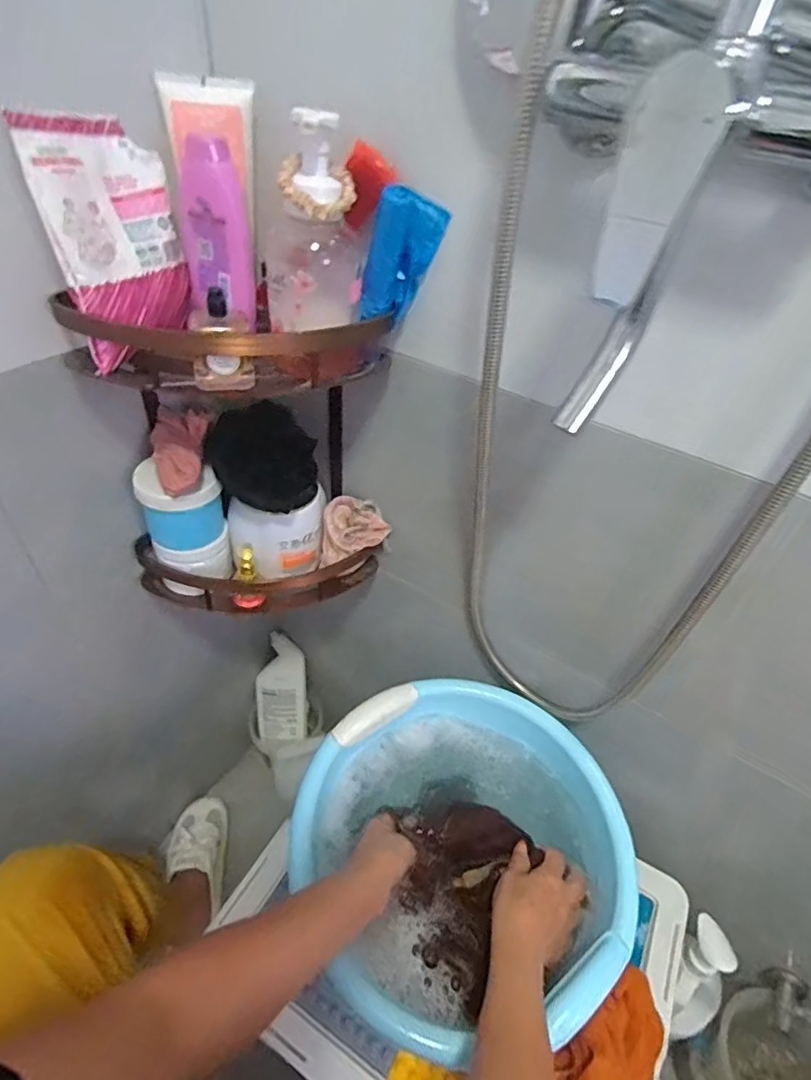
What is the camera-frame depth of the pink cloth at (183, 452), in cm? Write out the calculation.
Opposite edges: (188, 410), (176, 497)
Real size across the line of sight ≈ 9.1 cm
Size in pixels = √((188 - 176)² + (497 - 410)²) = 88 px
Focal length ≈ 550 px
Depth = focal length · real size / size in pixels = 550 · 9.1 / 88 = 56.9 cm
